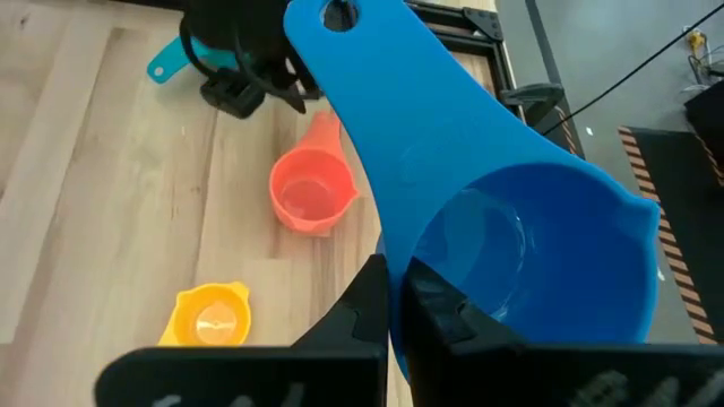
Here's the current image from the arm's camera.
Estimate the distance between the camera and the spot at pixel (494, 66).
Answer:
It's about 0.563 meters away.
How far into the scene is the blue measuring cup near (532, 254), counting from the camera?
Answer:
0.136 meters, roughly.
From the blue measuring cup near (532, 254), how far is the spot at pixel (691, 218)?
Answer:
roughly 2.169 meters
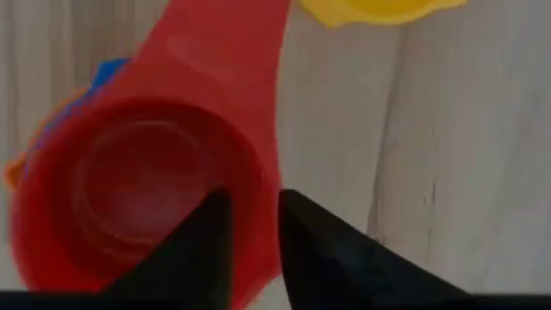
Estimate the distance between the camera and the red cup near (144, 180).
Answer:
It's about 0.132 meters away.
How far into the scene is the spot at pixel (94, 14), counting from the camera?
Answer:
0.165 meters, roughly.
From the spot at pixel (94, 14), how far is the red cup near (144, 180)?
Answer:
roughly 0.080 meters
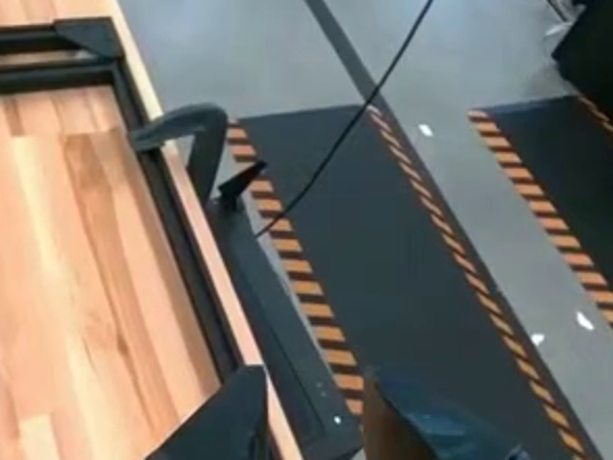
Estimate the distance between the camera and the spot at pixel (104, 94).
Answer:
It's about 0.681 meters away.
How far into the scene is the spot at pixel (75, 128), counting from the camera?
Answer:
0.645 meters, roughly.
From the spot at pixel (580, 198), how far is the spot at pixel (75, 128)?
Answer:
roughly 1.818 meters
